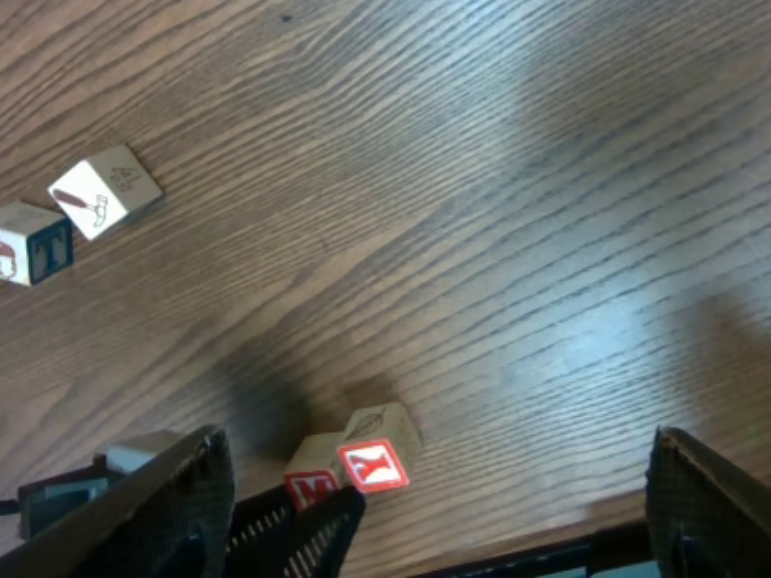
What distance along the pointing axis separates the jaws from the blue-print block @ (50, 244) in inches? 8.2 inches
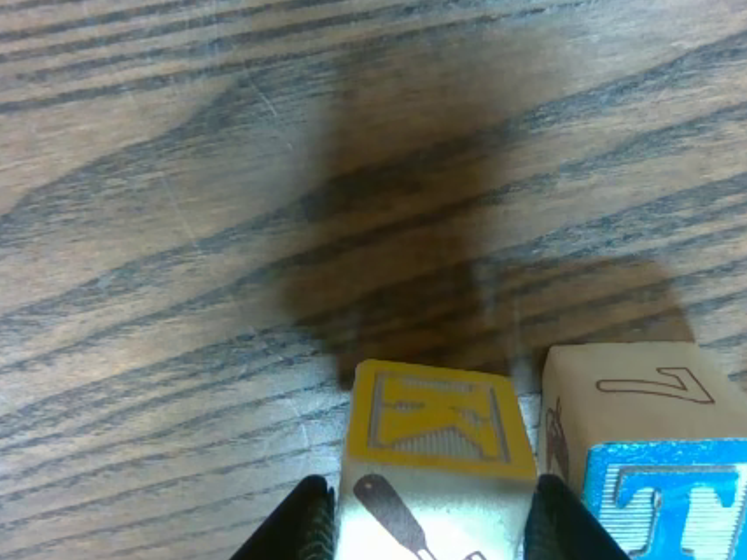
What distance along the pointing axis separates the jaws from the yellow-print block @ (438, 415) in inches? 0.3 inches
